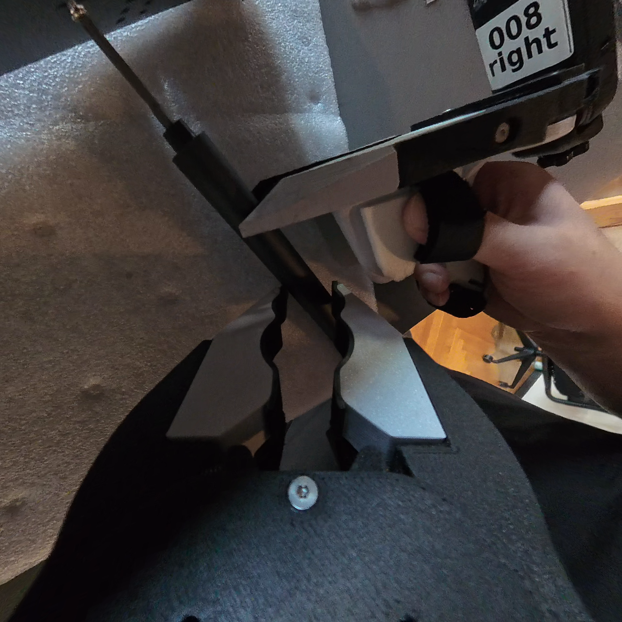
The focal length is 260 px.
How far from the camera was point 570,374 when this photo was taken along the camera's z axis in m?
0.171

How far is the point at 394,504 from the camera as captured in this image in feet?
0.159

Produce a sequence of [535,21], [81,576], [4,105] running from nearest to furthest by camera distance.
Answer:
1. [81,576]
2. [4,105]
3. [535,21]

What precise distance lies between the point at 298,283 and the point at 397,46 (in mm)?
189

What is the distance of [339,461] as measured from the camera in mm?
169

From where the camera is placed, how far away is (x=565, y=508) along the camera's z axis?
182 mm

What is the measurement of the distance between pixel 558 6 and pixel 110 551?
0.736 ft

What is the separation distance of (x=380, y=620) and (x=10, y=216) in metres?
0.160

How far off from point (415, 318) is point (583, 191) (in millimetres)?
330

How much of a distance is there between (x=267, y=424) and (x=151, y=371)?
0.084 metres

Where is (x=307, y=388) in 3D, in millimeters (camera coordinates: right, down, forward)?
(-2, 50, 169)

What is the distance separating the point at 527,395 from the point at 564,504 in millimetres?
2912

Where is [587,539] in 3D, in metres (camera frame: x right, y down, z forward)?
(0.173, 0.142, 0.163)

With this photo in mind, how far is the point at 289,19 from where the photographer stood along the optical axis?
142 mm

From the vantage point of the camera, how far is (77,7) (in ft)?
0.254

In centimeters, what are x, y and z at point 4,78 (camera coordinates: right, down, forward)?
(-11.2, -8.5, 9.5)

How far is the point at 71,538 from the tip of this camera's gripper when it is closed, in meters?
0.127

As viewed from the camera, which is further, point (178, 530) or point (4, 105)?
point (4, 105)

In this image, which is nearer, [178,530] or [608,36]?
[178,530]

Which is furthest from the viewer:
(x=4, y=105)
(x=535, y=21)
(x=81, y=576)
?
(x=535, y=21)

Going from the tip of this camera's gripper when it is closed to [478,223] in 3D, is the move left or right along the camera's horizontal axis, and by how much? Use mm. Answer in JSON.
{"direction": "right", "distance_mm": 70}

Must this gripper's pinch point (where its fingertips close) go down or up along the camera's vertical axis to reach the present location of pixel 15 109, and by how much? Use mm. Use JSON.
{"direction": "up", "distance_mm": 61}

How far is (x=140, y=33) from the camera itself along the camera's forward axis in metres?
0.112

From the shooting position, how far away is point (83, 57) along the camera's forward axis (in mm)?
104

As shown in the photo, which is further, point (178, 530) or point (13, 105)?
point (13, 105)

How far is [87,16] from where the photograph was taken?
0.265 ft

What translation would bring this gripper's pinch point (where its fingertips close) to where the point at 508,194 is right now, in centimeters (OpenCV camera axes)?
(9.6, -4.2, -2.7)
